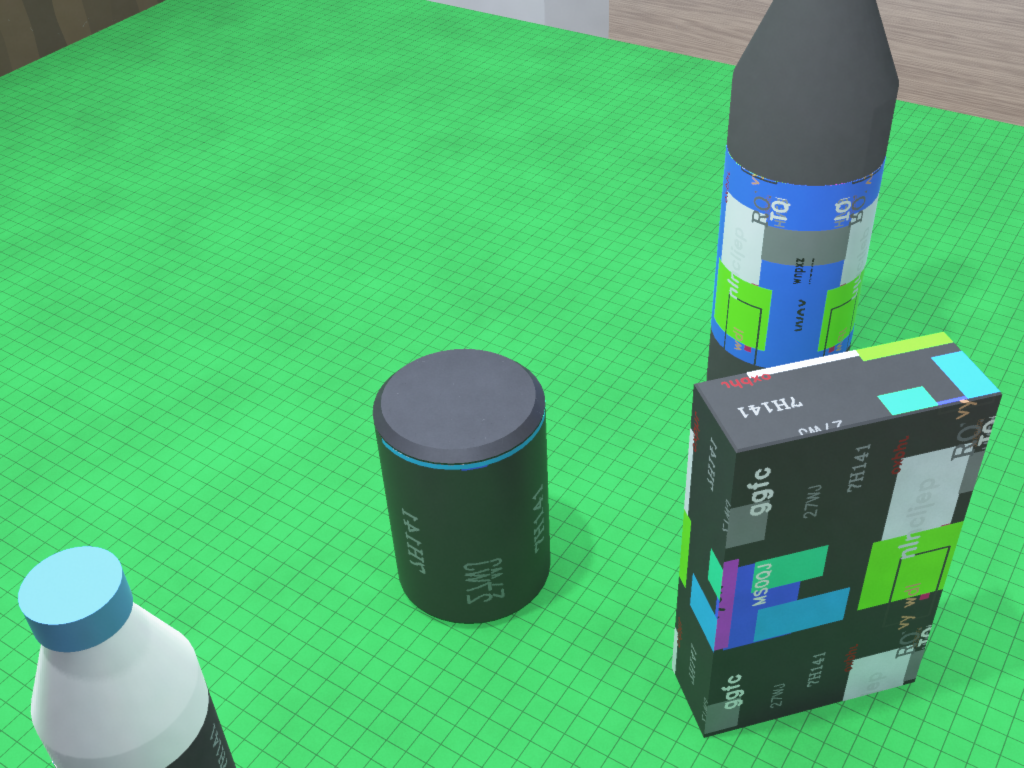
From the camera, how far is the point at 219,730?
0.395 metres

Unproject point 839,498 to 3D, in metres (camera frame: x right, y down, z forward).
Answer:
(0.115, 0.040, 0.400)

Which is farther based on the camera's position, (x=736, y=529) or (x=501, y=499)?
(x=501, y=499)

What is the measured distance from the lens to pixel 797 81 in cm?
50.3

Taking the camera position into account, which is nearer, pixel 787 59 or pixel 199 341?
pixel 787 59

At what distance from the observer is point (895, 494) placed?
0.407 m

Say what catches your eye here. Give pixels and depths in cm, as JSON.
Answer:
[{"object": "box", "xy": [822, 525], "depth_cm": 40.7}]

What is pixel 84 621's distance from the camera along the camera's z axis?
12.96 inches

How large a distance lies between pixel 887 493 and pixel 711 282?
13.46 inches

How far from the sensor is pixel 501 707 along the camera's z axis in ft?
1.614

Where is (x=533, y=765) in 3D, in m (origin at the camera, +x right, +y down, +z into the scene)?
(0.009, 0.158, 0.470)

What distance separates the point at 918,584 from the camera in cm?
44.6

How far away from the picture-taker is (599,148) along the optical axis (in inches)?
34.43

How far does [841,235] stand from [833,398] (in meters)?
0.182

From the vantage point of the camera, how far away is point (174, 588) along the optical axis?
55.2cm

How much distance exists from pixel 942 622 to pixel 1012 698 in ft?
0.147

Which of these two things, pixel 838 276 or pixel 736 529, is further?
pixel 838 276

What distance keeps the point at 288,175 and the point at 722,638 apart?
1.832 ft
